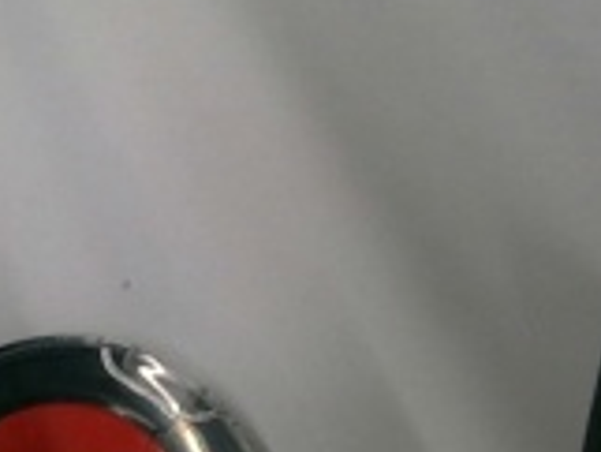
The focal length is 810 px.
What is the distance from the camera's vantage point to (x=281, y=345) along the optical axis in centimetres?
13.4

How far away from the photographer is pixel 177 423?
0.118 metres

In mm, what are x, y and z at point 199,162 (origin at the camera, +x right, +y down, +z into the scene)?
(-19, -11, 147)

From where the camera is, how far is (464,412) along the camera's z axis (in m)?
0.134

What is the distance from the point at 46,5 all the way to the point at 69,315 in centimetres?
6.7

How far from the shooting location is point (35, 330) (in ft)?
0.423

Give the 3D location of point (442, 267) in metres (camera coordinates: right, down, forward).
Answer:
(0.022, 0.007, 0.144)

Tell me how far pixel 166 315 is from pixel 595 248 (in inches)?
2.85

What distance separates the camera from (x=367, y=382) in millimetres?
133

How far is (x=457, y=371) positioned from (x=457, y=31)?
6.7 cm

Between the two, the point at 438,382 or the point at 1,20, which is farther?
the point at 1,20

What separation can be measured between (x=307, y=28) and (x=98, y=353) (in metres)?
0.078

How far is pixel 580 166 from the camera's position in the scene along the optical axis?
0.513ft

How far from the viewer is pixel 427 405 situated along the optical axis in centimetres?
13.3

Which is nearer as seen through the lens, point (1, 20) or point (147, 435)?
point (147, 435)

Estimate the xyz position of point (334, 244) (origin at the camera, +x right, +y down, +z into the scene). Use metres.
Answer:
(0.005, 0.003, 0.143)

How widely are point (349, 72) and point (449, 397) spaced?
0.063 meters

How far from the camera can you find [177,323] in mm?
133

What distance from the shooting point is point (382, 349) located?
0.136 m

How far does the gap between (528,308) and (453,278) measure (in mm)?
12

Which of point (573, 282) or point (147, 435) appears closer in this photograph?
point (147, 435)
